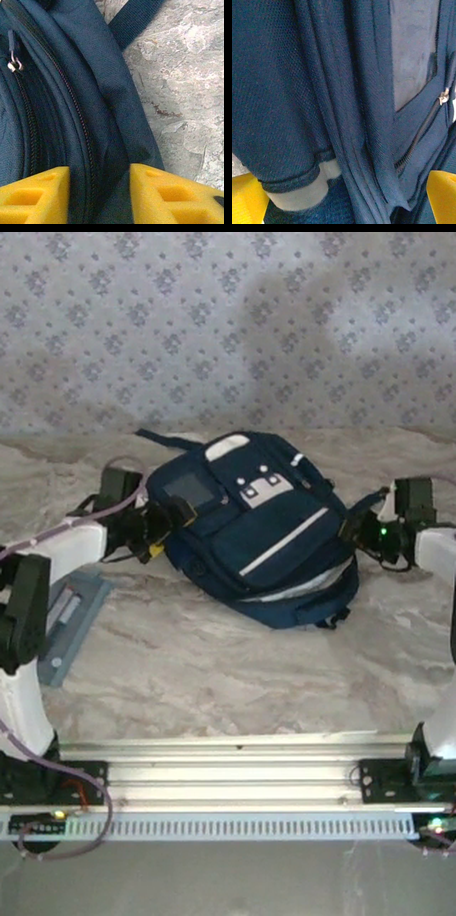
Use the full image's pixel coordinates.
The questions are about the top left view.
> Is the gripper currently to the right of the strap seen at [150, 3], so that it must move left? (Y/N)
N.
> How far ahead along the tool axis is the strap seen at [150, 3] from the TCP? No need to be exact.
Roughly 8 cm.
